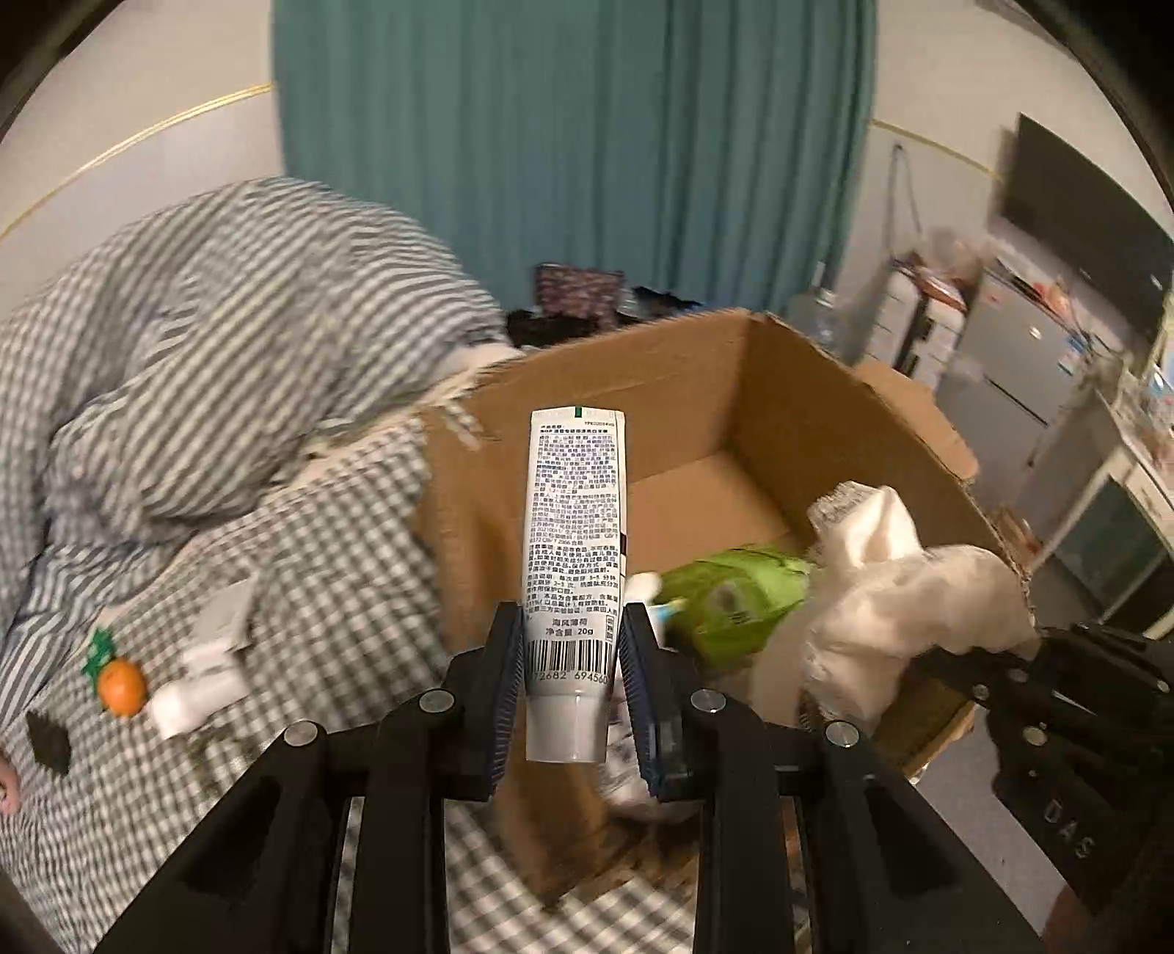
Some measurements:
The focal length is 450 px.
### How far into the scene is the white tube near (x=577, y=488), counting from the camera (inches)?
5.4 in

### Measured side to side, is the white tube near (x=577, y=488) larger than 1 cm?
Yes

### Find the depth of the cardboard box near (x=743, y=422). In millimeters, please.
373 mm

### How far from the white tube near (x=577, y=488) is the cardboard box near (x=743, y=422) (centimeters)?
28.7 cm

